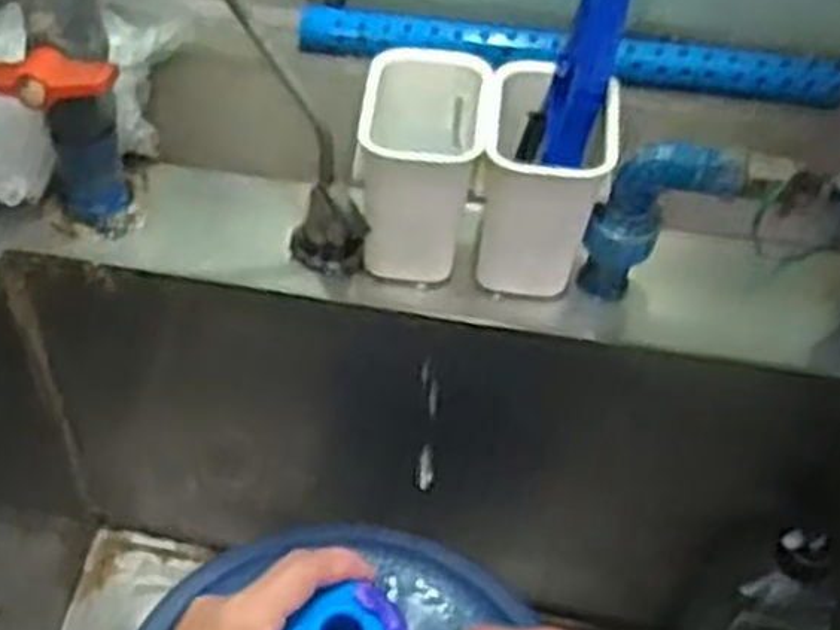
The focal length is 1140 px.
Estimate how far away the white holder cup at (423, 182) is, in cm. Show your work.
Edges: (438, 50), (393, 281)
True size ≈ 14.3 cm
Apparent size = √((438 − 393)² + (281 − 50)²) = 235 px
Distance from the camera = focal length × true size / apparent size = 1140 × 14.3 / 235 = 69.4 cm
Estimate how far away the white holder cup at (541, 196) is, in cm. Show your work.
Edges: (550, 62), (518, 297)
True size ≈ 14.4 cm
Apparent size = √((550 − 518)² + (297 − 62)²) = 237 px
Distance from the camera = focal length × true size / apparent size = 1140 × 14.4 / 237 = 69.3 cm
